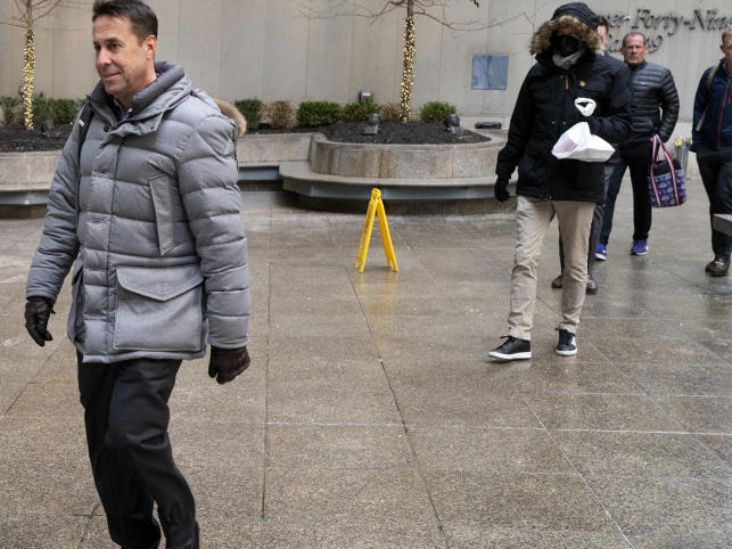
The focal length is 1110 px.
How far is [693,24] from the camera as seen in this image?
60.4 ft

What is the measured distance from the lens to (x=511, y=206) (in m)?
14.2

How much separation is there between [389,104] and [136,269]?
14.4 metres

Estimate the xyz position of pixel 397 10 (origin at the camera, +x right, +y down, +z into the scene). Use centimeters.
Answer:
(51, -423, 1787)

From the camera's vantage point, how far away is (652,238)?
40.0 feet

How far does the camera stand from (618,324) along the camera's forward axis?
8.18 meters

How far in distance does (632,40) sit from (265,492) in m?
6.36

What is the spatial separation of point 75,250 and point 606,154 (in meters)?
3.85

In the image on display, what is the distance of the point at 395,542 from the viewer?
14.0 ft

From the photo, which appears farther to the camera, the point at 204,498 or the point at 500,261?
the point at 500,261

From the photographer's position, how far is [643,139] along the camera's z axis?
1023cm

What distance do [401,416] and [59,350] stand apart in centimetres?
245

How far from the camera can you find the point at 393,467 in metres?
5.10

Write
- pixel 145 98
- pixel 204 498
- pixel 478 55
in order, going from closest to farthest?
pixel 145 98, pixel 204 498, pixel 478 55

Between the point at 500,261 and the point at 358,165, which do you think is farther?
the point at 358,165

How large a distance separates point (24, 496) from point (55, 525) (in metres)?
0.36

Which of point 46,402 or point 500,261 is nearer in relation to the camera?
point 46,402

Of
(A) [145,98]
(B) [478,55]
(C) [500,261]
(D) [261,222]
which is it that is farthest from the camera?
(B) [478,55]

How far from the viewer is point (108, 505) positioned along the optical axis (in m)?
3.67

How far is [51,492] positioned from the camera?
465 cm

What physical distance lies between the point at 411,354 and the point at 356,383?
2.55 feet

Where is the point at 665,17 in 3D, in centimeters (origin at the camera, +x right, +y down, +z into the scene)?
(488, -419, 1835)

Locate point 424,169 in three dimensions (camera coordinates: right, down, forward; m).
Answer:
(0.72, -1.32, 13.94)
